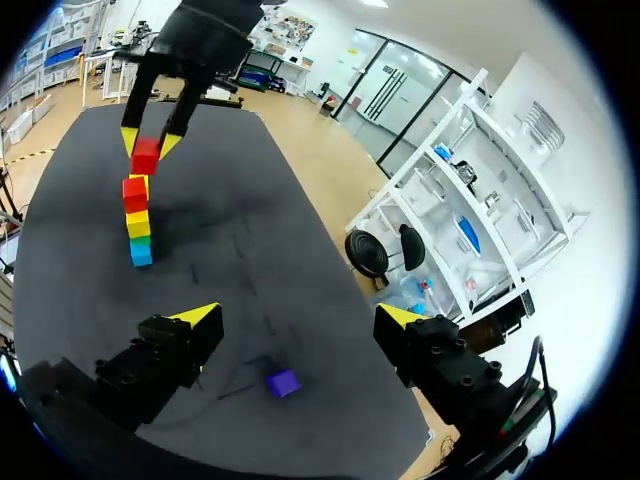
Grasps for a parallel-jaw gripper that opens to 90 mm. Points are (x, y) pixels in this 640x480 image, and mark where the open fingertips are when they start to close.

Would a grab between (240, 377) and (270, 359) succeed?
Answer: No

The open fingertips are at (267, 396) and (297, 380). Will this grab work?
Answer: Yes

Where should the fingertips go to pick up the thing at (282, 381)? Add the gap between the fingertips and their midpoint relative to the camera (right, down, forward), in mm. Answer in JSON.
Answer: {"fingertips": [[266, 363], [293, 400]], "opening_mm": 69, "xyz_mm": [-37, 204, 235]}

